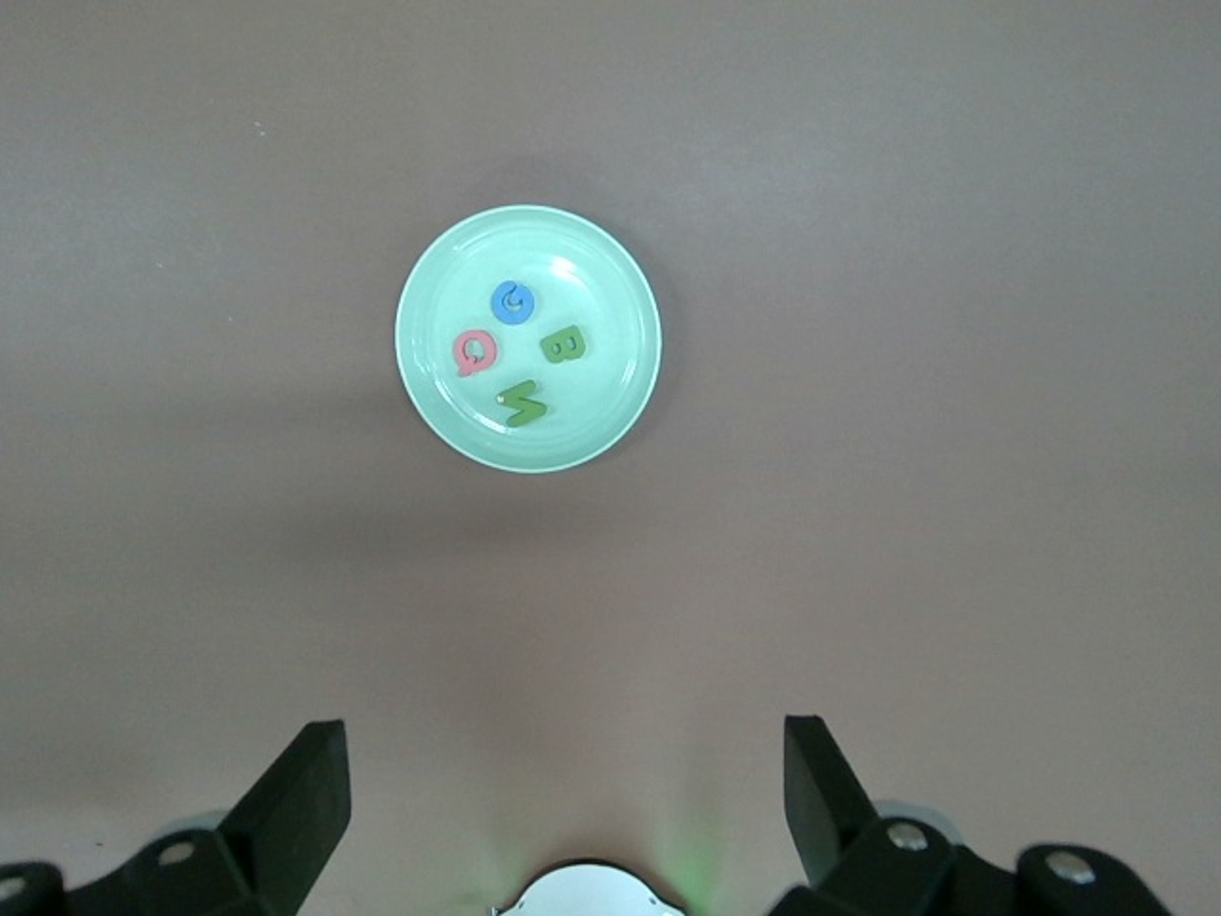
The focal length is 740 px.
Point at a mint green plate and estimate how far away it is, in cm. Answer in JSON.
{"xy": [527, 329], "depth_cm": 57.0}
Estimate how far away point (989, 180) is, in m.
0.55
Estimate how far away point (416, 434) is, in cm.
59.3
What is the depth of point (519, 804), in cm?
67.8
